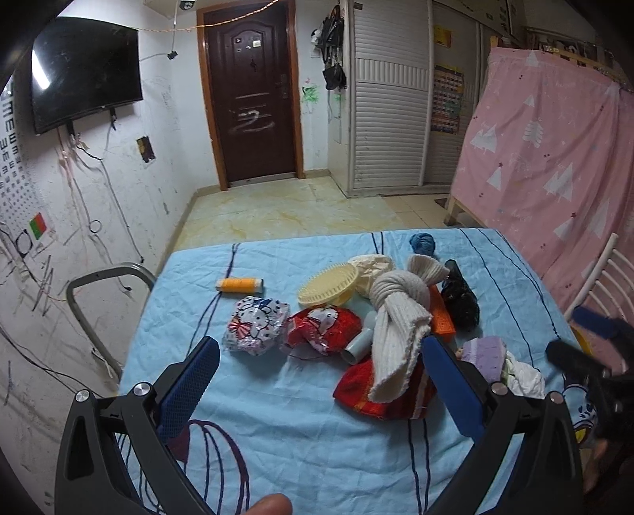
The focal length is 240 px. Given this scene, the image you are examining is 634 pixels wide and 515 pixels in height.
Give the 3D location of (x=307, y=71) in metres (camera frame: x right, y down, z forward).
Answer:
(-0.102, -1.844, 1.701)

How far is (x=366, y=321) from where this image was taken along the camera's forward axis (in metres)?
0.22

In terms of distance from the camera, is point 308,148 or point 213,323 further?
point 308,148

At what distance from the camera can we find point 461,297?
0.713 ft

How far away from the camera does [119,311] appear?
87.6 centimetres

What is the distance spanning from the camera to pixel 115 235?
89.2cm

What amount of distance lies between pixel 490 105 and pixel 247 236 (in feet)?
6.44

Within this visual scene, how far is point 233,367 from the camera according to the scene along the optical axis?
8.10 inches

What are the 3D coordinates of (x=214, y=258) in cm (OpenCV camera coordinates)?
(-14.8, -1.6, 32.3)

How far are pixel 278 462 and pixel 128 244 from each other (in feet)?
4.44

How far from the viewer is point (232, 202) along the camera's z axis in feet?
6.90

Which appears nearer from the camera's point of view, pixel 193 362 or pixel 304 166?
pixel 193 362

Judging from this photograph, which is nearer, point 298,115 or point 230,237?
point 230,237

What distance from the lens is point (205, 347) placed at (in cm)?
9.5

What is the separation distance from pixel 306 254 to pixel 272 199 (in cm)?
190.4

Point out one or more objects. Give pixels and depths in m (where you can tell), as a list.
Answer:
- pink curtain [554,159]
- orange tube [237,284]: 0.271 m
- cream round basket [327,286]
- orange box [442,317]: 0.217 m
- knotted white scarf [400,313]: 0.168 m
- black bag [459,303]: 0.217 m

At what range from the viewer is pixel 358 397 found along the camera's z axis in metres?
0.17

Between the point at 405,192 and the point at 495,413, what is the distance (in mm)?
2320
